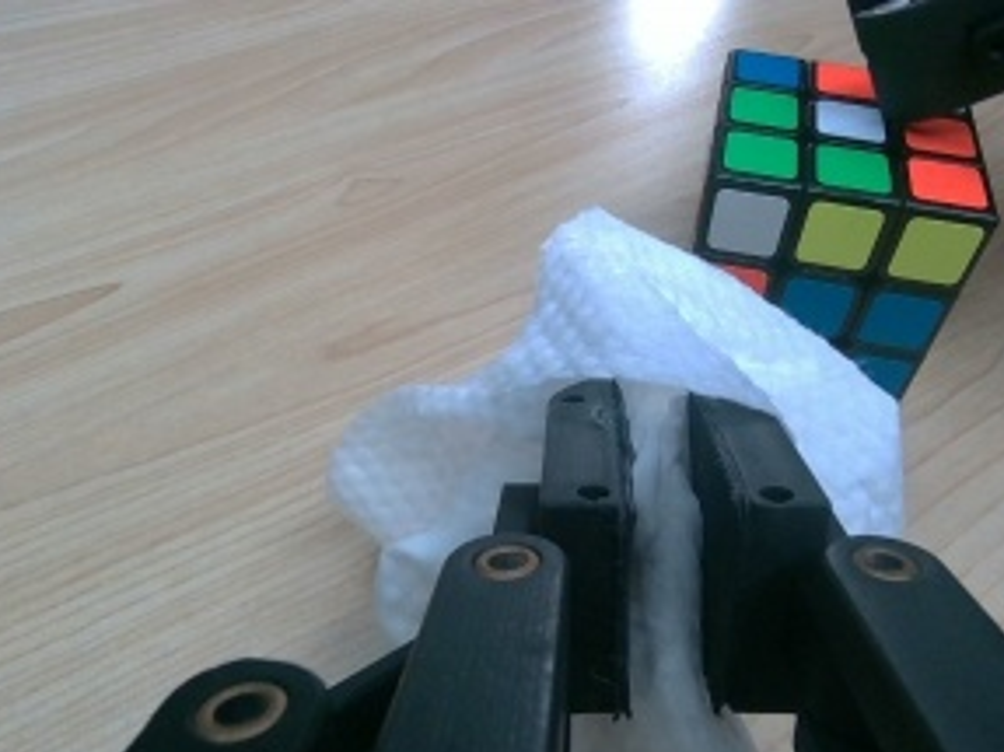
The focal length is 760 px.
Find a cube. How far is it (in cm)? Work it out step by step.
Pixel: (844, 225)
Endpoints: (711, 144), (971, 273)
Size in the image = √((971 − 711)² + (273 − 144)²) = 290 px
True size ≈ 5.8 cm
Distance from the camera = focal length × true size / size in the image = 760 × 5.8 / 290 = 15.2 cm
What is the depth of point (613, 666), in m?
0.08
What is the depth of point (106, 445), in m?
0.17
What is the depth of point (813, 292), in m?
0.16
